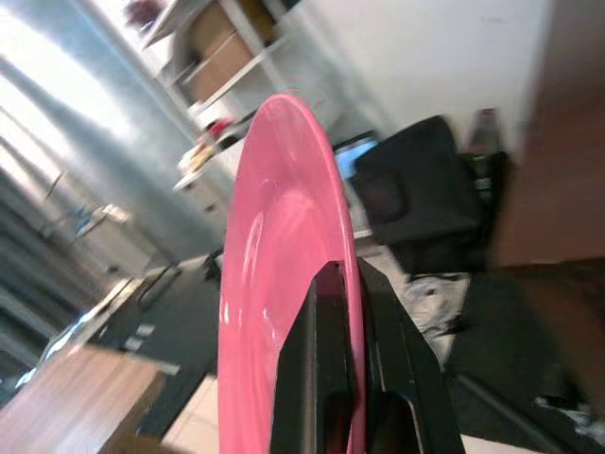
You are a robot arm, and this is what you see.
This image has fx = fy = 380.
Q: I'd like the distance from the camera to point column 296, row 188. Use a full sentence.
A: As far as I can tell, point column 296, row 188 is 0.165 meters from the camera.
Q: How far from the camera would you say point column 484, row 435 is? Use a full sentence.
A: The range from the camera to point column 484, row 435 is 0.857 meters.
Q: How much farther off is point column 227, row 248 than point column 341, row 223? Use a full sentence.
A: From the viewpoint, point column 227, row 248 is farther than point column 341, row 223 by approximately 0.134 meters.
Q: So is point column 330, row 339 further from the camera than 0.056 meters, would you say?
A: Yes
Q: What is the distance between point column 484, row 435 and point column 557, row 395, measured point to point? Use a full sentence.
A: distance from point column 484, row 435 to point column 557, row 395 is roughly 0.179 meters
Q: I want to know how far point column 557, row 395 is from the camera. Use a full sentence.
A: The depth of point column 557, row 395 is 0.819 meters.
